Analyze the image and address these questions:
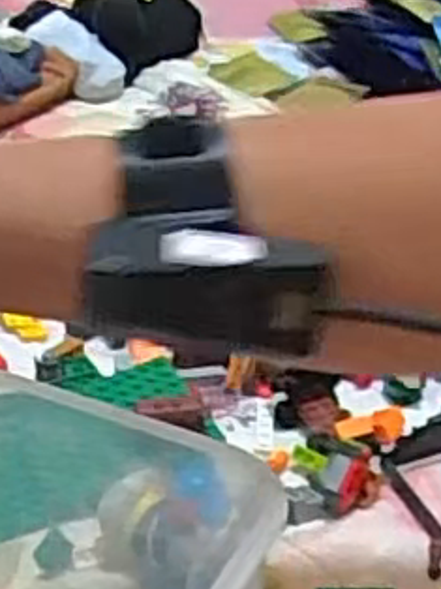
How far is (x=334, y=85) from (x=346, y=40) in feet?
0.145

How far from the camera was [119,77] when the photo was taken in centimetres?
92.5

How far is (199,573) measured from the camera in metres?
0.465

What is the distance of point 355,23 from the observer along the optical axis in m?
0.947

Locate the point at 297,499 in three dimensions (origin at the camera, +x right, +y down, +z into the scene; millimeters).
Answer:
(33, 90, 508)

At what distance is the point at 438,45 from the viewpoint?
866 mm

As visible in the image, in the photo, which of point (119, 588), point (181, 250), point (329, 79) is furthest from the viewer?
point (329, 79)

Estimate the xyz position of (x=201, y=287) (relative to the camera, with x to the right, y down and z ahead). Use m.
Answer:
(-0.005, -0.002, 0.317)

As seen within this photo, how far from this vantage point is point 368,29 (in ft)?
3.057

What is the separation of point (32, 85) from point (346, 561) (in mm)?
514

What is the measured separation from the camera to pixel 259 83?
3.159 feet

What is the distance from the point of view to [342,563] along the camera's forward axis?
481 mm

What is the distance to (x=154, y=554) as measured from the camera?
47.6cm

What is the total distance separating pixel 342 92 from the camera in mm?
928

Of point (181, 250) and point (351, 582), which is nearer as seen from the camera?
point (181, 250)

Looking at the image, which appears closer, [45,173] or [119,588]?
[45,173]

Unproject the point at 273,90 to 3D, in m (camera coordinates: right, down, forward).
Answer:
(0.043, -0.170, 0.960)

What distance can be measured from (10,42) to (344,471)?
1.616ft

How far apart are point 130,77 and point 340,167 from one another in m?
0.611

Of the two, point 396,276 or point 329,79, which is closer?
point 396,276

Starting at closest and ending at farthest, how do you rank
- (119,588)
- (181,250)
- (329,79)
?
(181,250) < (119,588) < (329,79)

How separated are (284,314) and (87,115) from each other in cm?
60.7

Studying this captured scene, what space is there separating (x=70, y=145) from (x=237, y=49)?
0.689 meters
